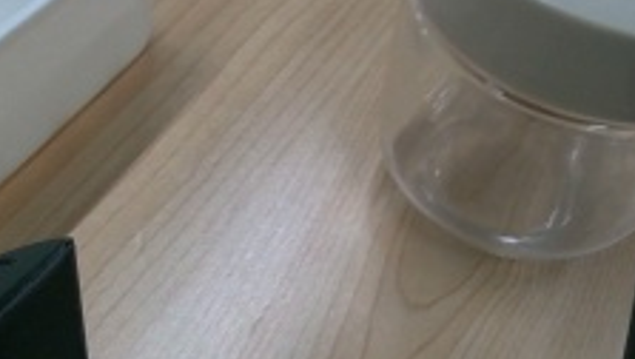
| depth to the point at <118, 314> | 161 mm |
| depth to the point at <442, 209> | 167 mm |
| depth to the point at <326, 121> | 206 mm |
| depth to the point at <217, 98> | 209 mm |
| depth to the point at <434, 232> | 182 mm |
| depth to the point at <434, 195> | 166 mm |
